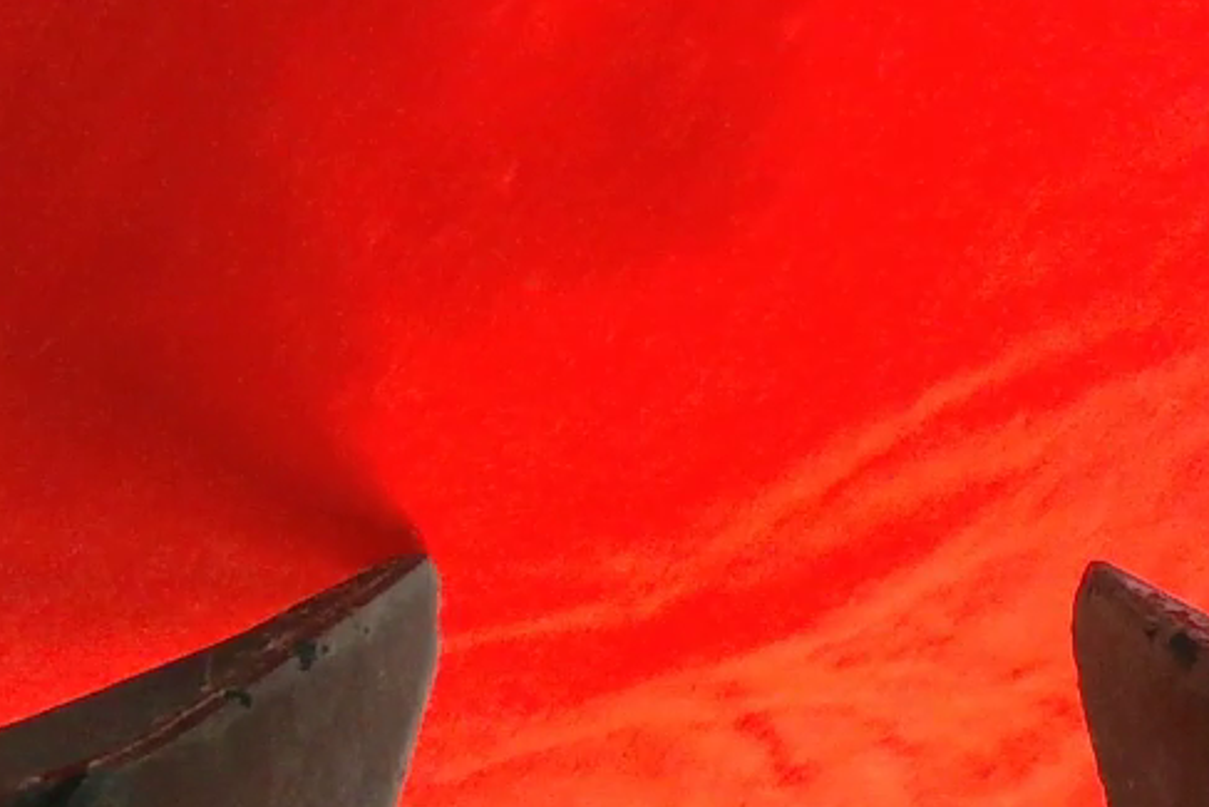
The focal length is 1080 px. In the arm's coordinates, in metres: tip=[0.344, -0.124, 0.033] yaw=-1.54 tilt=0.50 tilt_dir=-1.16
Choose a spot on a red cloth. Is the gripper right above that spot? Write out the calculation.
Red cloth: pixel (830, 229)
Spot straight below the gripper: (672, 460)
Gap right in the picture ≈ 0.026 m
Gap up in the picture ≈ 0.033 m
Picture right, in the arm's axes = (cos(yaw), sin(yaw)) = (cos(-1.54), sin(-1.54)) = (0.031, -1.000)
Picture up, in the arm's axes = (-sin(yaw), cos(yaw)) = (1.000, 0.031)
Move = gap right × picture right + gap up × picture up = 0.026 × (0.031, -1.000) + 0.033 × (1.000, 0.031) = (0.034, -0.025) m
Goal = tip + move = (0.344, -0.124) + (0.034, -0.025) = (0.378, -0.149) m
Distance to move = √(0.034² + (-0.025)²) = 0.042 m
Lined up (within 0.02 m)? 0.042 ≥ 0.02, so no
